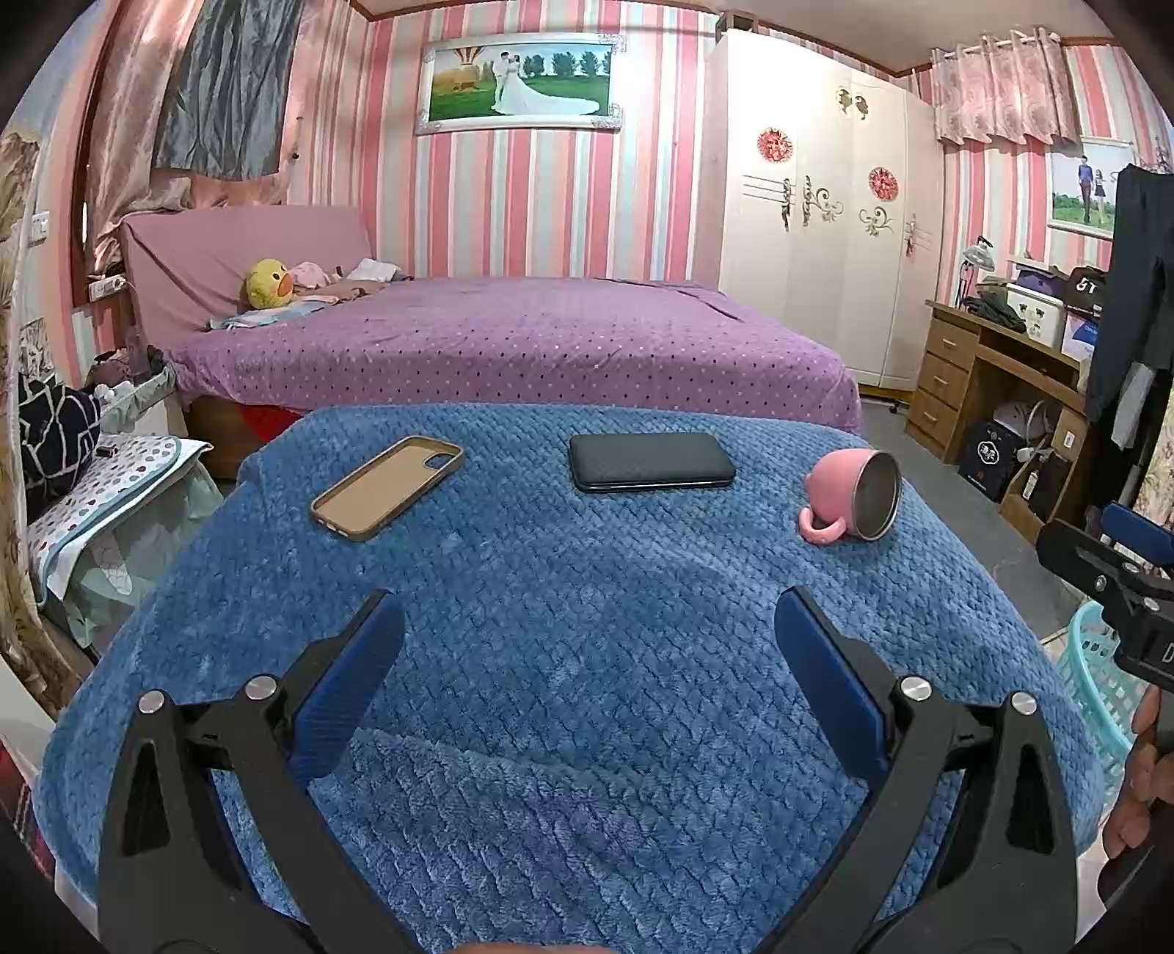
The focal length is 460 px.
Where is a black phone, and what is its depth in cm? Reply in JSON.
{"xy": [605, 461], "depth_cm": 41.3}
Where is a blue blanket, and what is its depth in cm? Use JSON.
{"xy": [588, 750], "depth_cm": 18.9}
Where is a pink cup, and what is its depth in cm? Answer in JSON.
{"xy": [853, 485], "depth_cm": 31.7}
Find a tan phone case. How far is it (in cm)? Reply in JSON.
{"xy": [373, 494], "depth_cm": 35.9}
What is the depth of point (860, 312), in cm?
223.1
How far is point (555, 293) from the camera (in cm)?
178.3
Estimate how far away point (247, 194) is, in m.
1.32
